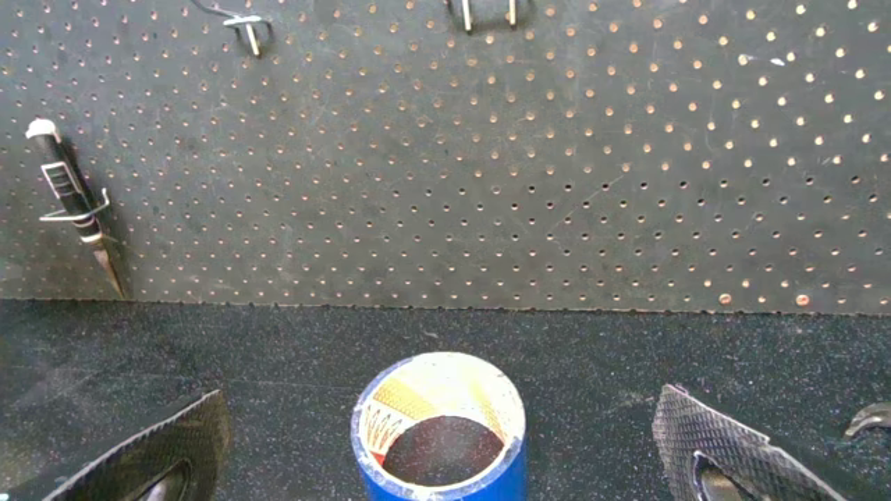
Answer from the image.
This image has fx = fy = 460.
> Gripper frame: the tape roll at <439, 446>'s up/down offset from the tool axis in inches?
down 6.1 inches
> How much more forward travel do the fingers need to be level with the tape roll at <439, 446> in inches?
4.4 inches
> how far left-right is the tape roll at <439, 446> relative to the hand
Report lengths in inches.
left 0.2 inches
